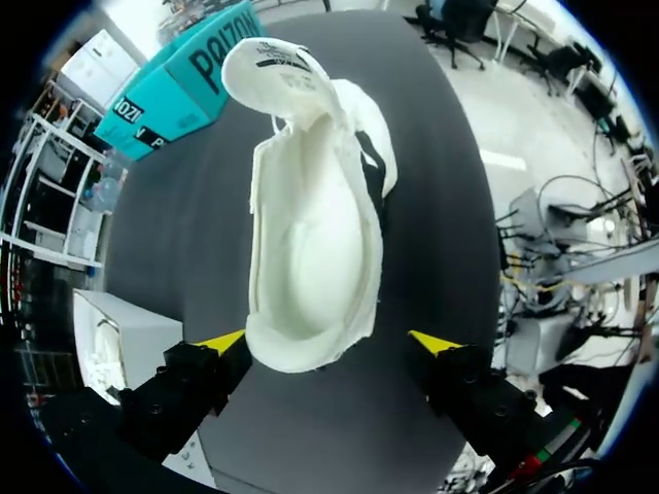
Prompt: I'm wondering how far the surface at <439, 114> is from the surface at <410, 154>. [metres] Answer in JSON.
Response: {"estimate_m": 0.095}

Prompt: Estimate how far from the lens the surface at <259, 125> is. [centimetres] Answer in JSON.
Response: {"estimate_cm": 26.3}

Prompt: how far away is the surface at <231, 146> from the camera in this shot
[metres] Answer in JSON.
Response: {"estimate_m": 0.263}

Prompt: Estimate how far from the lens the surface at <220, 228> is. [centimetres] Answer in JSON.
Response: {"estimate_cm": 23.7}

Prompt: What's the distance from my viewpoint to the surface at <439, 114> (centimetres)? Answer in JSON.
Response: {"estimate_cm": 22.4}

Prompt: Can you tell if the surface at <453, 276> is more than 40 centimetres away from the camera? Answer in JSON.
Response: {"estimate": false}

